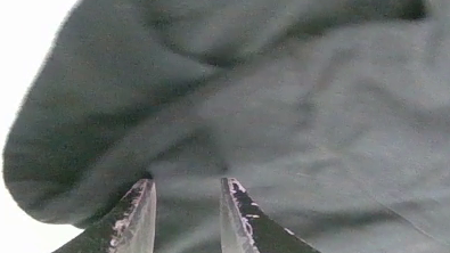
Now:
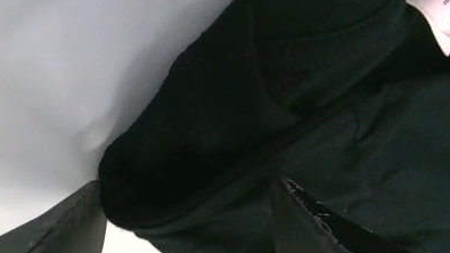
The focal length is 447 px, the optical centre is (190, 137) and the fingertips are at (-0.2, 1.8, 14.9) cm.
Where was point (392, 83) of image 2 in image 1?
[338, 28]
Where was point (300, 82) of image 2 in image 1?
[204, 25]
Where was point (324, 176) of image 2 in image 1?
[270, 134]
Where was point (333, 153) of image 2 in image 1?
[277, 108]
